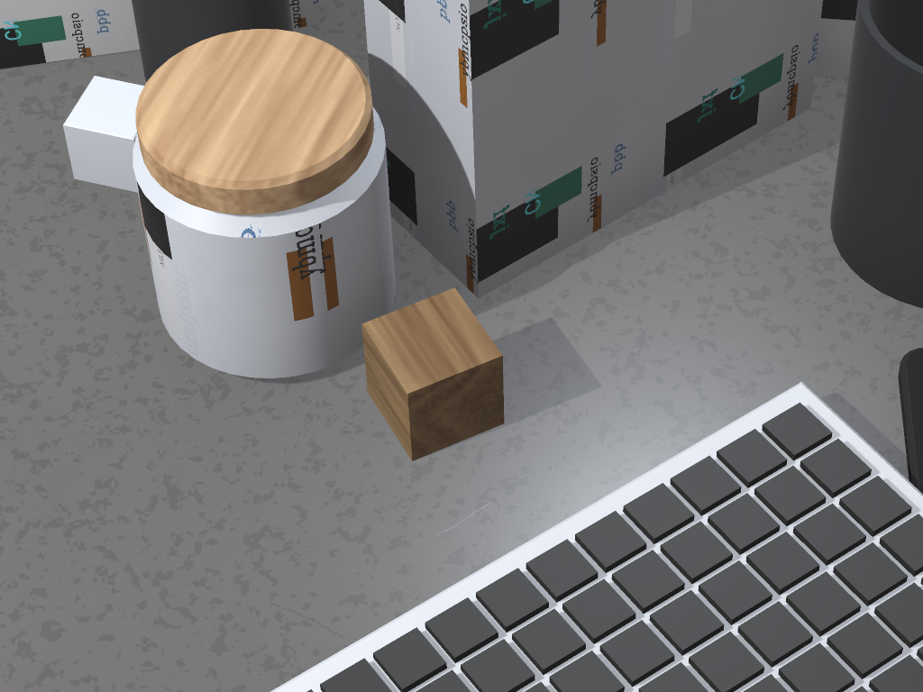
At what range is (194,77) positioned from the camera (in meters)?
0.762

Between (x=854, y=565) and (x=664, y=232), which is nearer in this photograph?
(x=854, y=565)

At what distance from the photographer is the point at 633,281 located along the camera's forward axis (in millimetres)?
824

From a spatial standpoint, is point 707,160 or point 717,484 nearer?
point 717,484

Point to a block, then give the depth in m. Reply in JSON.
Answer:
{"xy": [104, 133], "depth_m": 0.843}

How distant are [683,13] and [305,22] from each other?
0.613ft

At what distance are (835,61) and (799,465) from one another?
204 mm

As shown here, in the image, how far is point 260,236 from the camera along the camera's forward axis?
2.428ft

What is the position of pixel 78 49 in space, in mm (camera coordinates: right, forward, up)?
(-149, 908, 116)

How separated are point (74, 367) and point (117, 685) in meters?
0.134

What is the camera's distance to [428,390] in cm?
75.1

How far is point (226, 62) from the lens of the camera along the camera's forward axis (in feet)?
2.514

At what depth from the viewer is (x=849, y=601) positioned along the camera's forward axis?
0.709 metres

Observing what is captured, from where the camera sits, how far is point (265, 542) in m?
0.752

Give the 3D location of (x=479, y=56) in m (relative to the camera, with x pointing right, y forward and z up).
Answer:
(0.006, 0.739, 0.092)

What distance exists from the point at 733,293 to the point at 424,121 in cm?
12.7

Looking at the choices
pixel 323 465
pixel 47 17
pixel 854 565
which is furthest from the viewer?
pixel 47 17

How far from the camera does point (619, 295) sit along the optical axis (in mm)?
820
